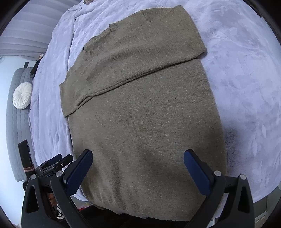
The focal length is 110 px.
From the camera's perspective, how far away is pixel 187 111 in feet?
0.494

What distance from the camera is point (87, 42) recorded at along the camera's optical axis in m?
0.264

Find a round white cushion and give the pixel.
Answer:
[22, 95]

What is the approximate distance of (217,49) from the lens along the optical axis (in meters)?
0.114

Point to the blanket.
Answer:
[246,78]

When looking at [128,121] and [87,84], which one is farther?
[87,84]

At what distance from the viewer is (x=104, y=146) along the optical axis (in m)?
0.230

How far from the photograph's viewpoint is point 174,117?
16.2 cm

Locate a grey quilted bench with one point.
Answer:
(19, 122)

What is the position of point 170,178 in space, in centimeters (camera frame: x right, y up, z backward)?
(5.3, -9.7, -15.3)

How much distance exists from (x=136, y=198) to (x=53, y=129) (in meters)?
0.506

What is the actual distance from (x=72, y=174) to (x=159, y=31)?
10.34 inches

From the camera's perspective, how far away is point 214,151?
0.401ft

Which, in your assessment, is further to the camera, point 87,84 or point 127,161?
point 87,84

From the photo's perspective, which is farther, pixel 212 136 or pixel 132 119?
pixel 132 119

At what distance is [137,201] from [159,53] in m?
0.290

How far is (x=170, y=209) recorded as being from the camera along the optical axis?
0.139 meters

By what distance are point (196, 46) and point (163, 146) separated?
0.590ft

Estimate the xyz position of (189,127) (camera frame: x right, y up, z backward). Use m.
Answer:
(0.076, -0.012, -0.148)

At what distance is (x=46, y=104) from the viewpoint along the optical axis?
462 mm
